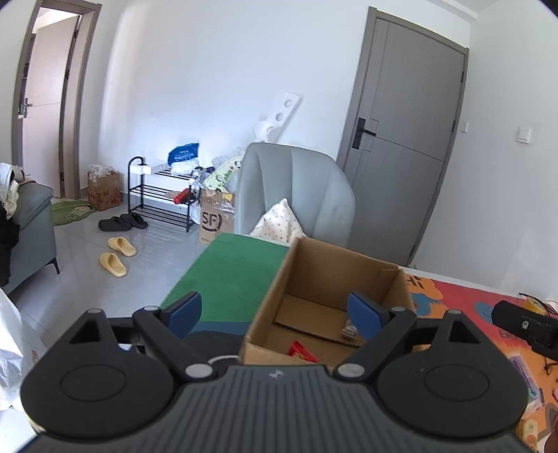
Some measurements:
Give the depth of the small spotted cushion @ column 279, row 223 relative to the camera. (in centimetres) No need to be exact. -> About 87 centimetres
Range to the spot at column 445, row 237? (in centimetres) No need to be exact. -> About 156 centimetres
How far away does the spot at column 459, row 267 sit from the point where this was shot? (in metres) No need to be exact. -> About 1.31 metres
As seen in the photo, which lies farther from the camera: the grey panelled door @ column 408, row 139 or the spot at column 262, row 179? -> The grey panelled door @ column 408, row 139
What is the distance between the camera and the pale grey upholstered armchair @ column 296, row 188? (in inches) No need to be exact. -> About 37 inches
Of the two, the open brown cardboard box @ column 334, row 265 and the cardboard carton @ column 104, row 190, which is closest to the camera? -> The open brown cardboard box
